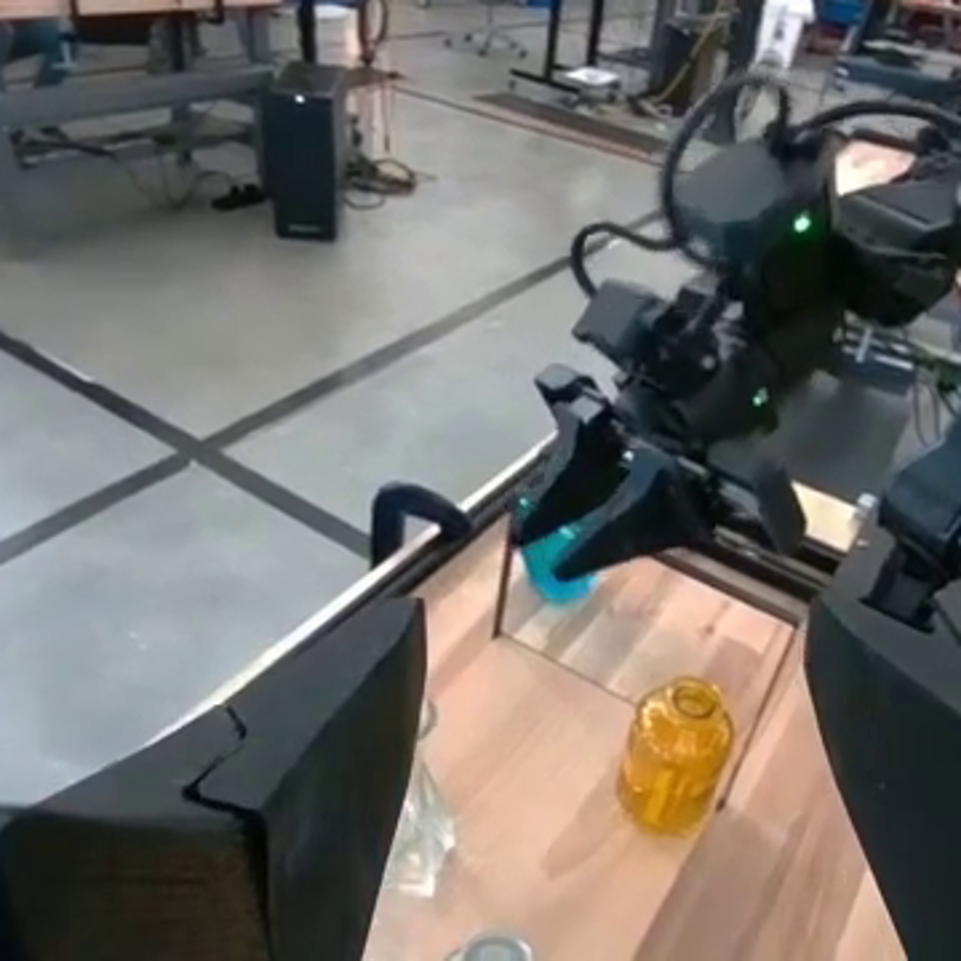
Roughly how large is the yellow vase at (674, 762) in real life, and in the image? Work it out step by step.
Physical span ~ 9.9 cm
Endpoints: (658, 831), (696, 678)
Apparent span = sqrt((696 - 658)**2 + (831 - 678)**2) = 158 px
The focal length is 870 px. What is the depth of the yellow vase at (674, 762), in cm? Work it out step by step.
Distance from the camera = focal length * physical span / apparent span = 870 * 9.9 / 158 = 54.5 cm
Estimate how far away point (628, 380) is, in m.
0.446
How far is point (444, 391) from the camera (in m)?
2.762
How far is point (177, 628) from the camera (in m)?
1.808
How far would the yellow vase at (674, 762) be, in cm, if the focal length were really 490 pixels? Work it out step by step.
Distance from the camera = focal length * physical span / apparent span = 490 * 9.9 / 158 = 30.7 cm
